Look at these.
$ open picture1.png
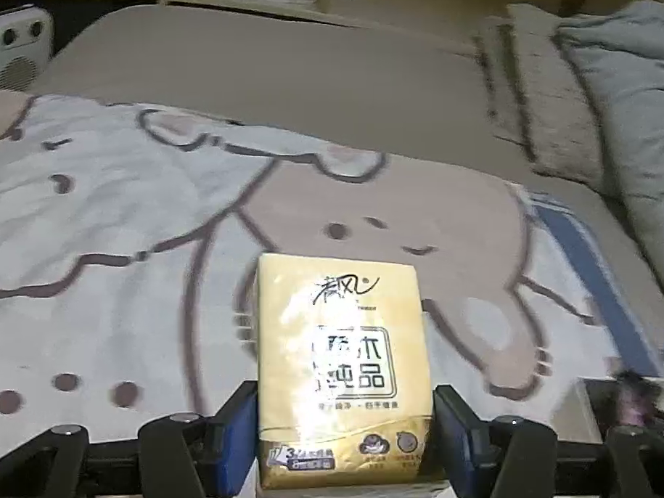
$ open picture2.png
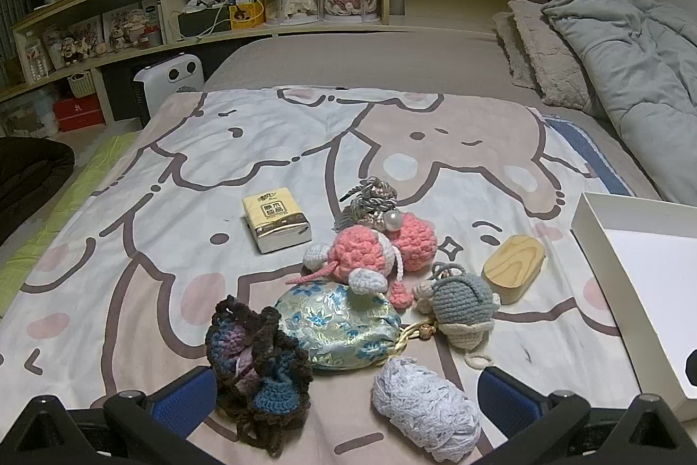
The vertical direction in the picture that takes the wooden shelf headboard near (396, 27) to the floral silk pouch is down.
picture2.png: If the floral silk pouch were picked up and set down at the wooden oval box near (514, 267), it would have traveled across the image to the right.
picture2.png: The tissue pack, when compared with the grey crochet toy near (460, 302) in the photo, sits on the left.
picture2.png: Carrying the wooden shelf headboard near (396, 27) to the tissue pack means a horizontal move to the left in the frame.
